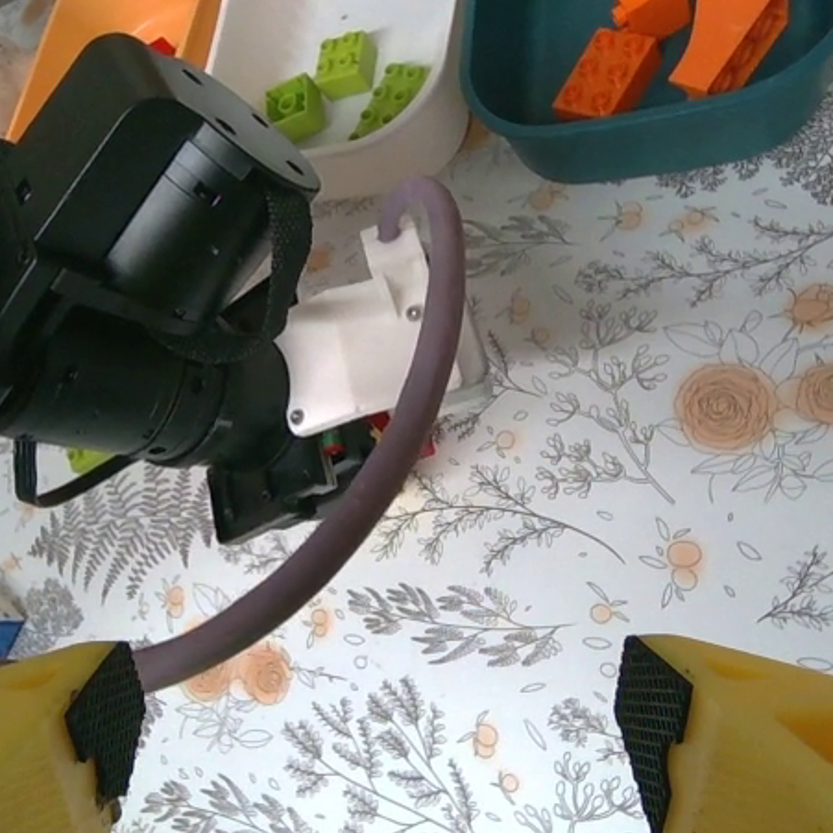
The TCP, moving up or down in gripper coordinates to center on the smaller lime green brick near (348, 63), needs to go 3 inches up.
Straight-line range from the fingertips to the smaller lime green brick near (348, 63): 16 inches.
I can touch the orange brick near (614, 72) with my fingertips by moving 5 inches right, 3 inches up and 12 inches forward.
